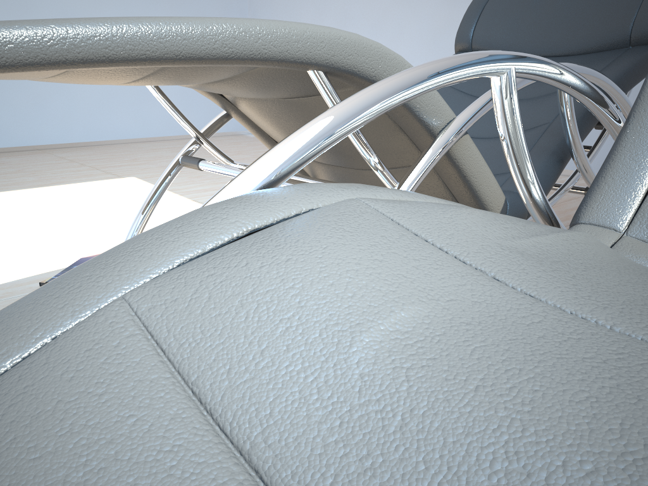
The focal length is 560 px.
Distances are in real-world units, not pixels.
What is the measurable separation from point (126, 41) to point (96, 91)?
5.09 m

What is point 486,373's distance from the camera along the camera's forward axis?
24 cm

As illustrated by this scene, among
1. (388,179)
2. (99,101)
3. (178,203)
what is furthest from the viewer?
(99,101)

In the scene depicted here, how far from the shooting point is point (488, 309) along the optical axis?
30 centimetres

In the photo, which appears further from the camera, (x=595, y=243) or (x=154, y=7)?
(x=154, y=7)

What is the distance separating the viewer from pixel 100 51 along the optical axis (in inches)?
25.7

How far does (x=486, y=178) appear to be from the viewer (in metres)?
1.19

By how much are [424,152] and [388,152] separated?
0.20 metres

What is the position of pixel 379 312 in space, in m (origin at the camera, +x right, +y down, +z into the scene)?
(0.03, 0.04, 0.28)

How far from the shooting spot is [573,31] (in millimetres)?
1825

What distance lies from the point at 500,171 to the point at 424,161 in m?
0.58

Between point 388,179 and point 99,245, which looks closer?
point 388,179

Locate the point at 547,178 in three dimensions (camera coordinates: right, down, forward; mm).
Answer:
(553, -159, 1387)

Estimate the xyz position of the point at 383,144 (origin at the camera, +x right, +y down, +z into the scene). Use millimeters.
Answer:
(125, -205, 1171)

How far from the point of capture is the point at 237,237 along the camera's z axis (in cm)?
38

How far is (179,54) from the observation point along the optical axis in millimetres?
709

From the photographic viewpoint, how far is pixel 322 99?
3.54 feet

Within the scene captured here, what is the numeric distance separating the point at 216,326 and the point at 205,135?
132cm

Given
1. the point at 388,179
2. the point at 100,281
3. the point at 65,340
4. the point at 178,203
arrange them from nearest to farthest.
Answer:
the point at 65,340, the point at 100,281, the point at 388,179, the point at 178,203

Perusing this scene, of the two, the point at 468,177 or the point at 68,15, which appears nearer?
the point at 468,177

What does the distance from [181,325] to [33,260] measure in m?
1.98

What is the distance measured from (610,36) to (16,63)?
171 centimetres

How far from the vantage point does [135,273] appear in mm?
341
